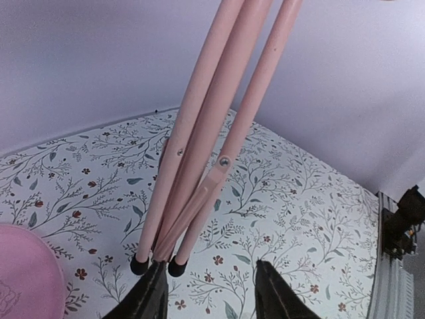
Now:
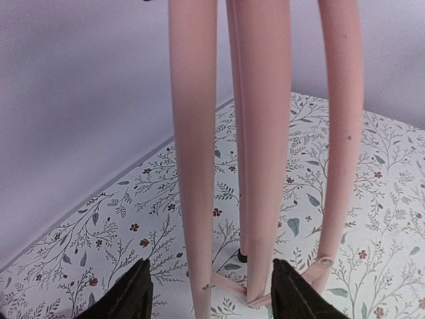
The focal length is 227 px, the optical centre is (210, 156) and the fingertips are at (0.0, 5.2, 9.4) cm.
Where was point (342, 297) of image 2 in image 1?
[246, 263]
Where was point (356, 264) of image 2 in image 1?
[260, 243]
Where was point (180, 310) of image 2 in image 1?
[111, 240]
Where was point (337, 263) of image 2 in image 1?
[245, 238]
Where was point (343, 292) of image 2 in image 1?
[247, 260]
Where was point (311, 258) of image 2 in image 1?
[224, 229]
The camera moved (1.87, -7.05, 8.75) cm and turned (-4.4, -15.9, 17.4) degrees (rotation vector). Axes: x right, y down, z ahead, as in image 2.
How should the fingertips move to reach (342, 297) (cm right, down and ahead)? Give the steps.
Same point in image 1: (246, 263)
Lens distortion: too large to triangulate
Estimated depth ≈ 21.1 cm
Right of the camera ≈ 16.4 cm
Down from the camera ≈ 17.4 cm
Offset = (right, down, depth) - fingertips = (16.4, 17.4, 21.1) - (0.0, 5.2, 9.4) = (16.4, 12.2, 11.7) cm
Would closing now pinch that exact spot? no
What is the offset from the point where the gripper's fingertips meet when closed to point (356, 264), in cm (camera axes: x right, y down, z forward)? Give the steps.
Same point in image 1: (260, 243)
Lens distortion: too large to triangulate
Estimated depth ≈ 24.0 cm
Right of the camera ≈ 19.8 cm
Down from the camera ≈ 14.6 cm
Offset = (right, down, depth) - fingertips = (19.8, 14.6, 24.0) - (0.0, 5.2, 9.4) = (19.8, 9.4, 14.6) cm
Would closing now pinch that exact spot? no
